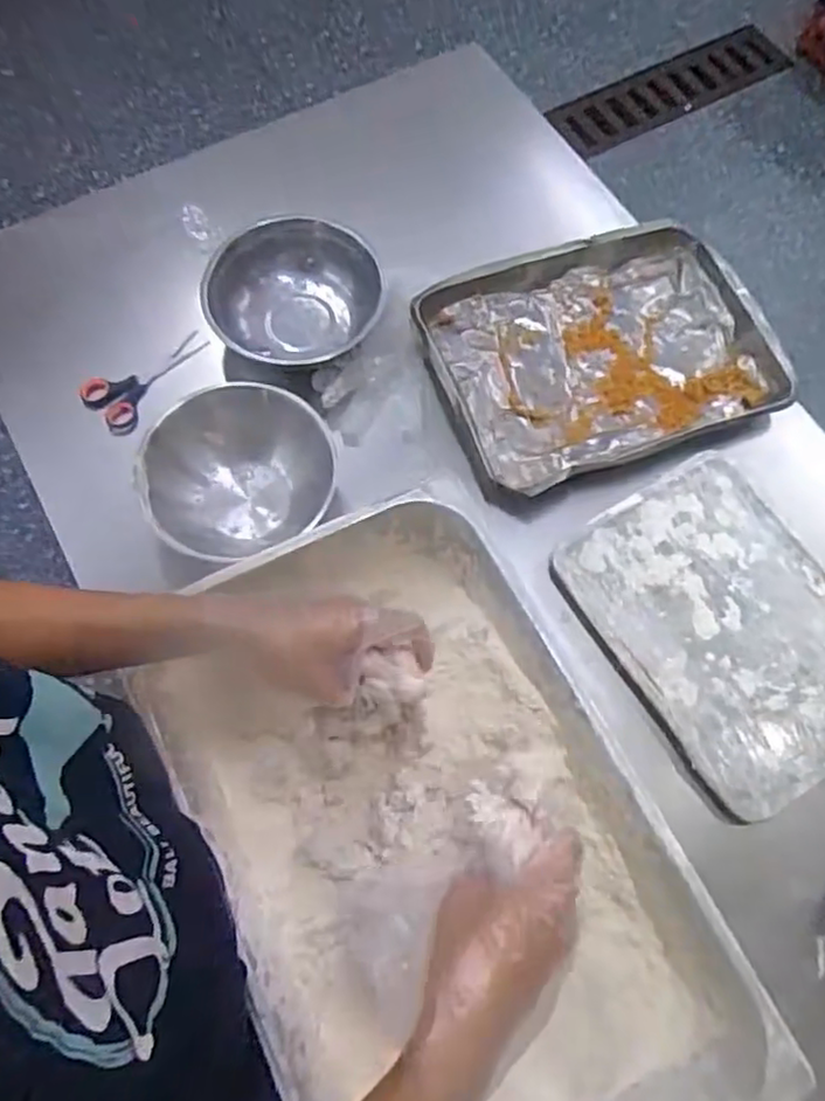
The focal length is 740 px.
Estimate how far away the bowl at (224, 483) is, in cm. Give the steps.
Edges: (138, 472), (336, 472)
Actual size parallel to the image plane ≈ 20.6 cm
Size in the image = 336 - 138 = 198 px
Depth = focal length × actual size / size in the image = 740 × 20.6 / 198 = 77.0 cm
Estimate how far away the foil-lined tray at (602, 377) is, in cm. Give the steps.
Edges: (441, 406), (753, 296)
Actual size parallel to the image plane ≈ 38.1 cm
Size in the image = √((753 - 441)² + (406 - 296)²) = 331 px
Depth = focal length × actual size / size in the image = 740 × 38.1 / 331 = 85.2 cm
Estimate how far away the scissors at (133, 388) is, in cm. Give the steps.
Edges: (106, 425), (199, 332)
Actual size parallel to the image plane ≈ 15.2 cm
Size in the image = √((199 - 106)² + (425 - 332)²) = 132 px
Depth = focal length × actual size / size in the image = 740 × 15.2 / 132 = 85.2 cm
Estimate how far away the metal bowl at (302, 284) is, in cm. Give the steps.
Edges: (199, 292), (383, 292)
Actual size parallel to the image plane ≈ 21.5 cm
Size in the image = 383 - 199 = 184 px
Depth = focal length × actual size / size in the image = 740 × 21.5 / 184 = 86.5 cm
